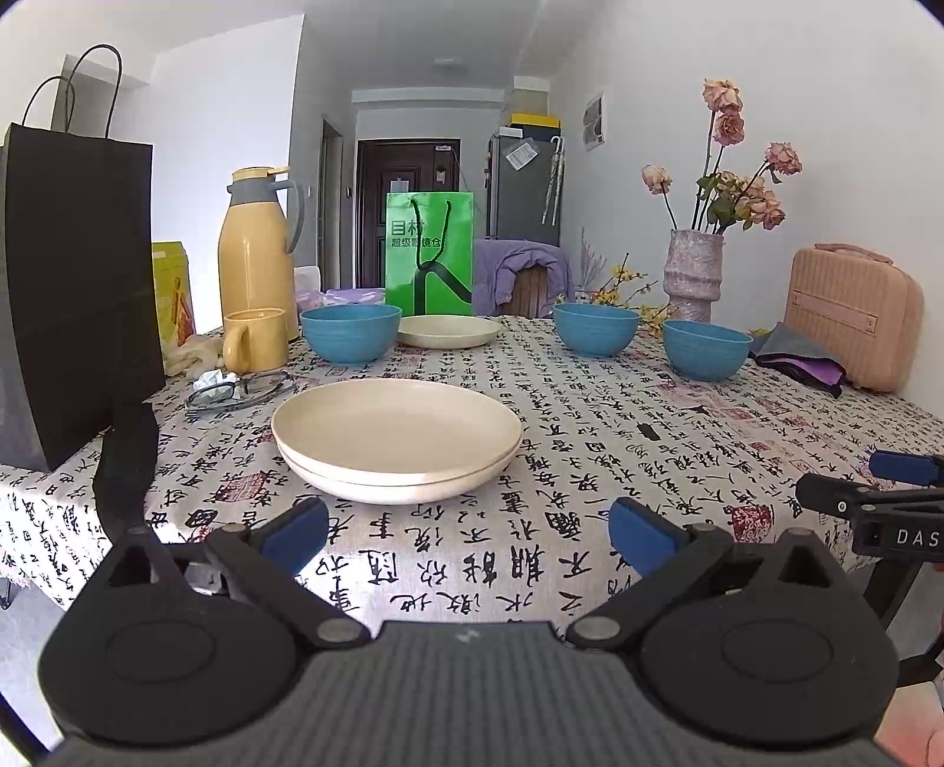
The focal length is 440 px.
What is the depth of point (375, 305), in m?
0.67
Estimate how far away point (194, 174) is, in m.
2.44
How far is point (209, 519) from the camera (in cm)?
25.1
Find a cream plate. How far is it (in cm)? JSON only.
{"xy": [401, 432], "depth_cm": 38.4}
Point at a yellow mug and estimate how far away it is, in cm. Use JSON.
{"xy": [253, 334], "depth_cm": 54.2}
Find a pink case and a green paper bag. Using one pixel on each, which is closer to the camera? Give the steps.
Pink case: at (831, 275), depth ≈ 61.8 cm
Green paper bag: at (428, 225), depth ≈ 79.8 cm
Compare the depths: 61.8 < 79.8
Closer to the camera: pink case
